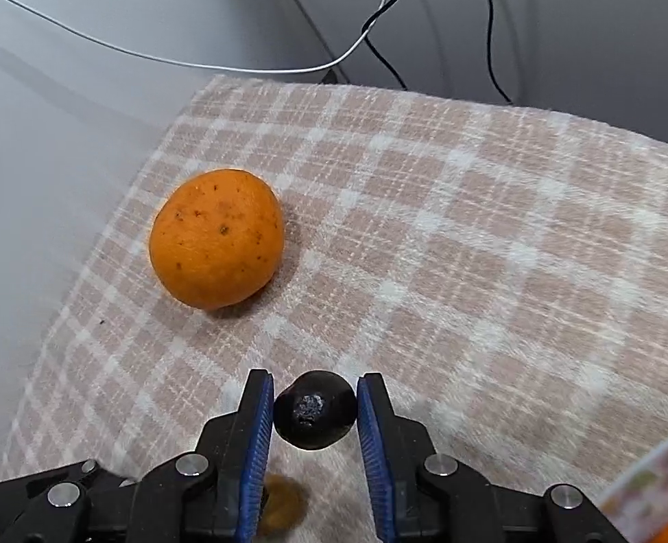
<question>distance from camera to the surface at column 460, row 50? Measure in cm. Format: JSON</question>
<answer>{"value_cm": 36.4}</answer>
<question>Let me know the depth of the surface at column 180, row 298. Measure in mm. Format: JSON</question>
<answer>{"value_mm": 203}</answer>
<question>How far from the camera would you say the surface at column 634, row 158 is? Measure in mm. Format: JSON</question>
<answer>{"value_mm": 161}</answer>
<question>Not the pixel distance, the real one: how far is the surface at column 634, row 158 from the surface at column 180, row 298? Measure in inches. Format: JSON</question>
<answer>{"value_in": 9.3}</answer>
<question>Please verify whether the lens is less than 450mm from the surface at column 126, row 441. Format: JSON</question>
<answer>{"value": true}</answer>
